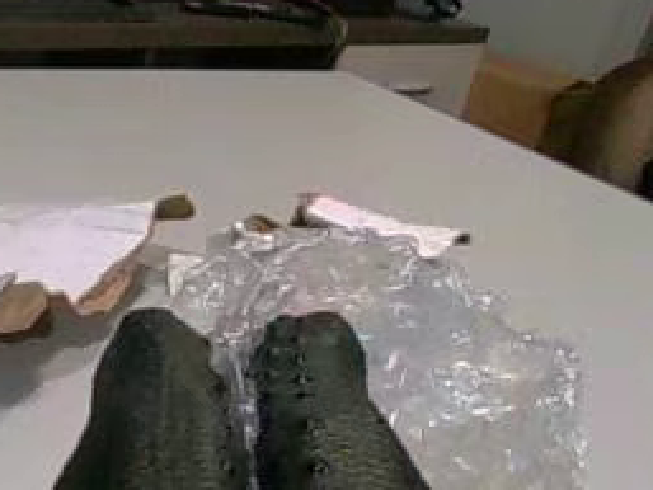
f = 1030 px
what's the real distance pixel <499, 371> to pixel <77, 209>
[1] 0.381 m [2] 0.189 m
[1]

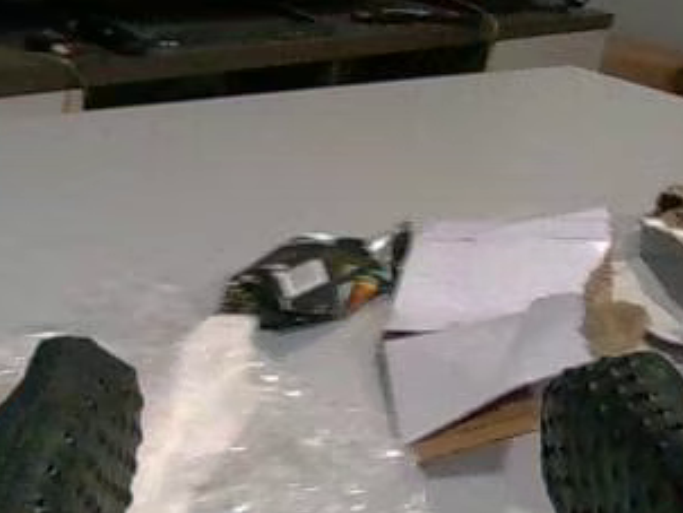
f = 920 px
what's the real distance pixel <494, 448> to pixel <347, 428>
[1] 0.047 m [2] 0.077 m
[2]

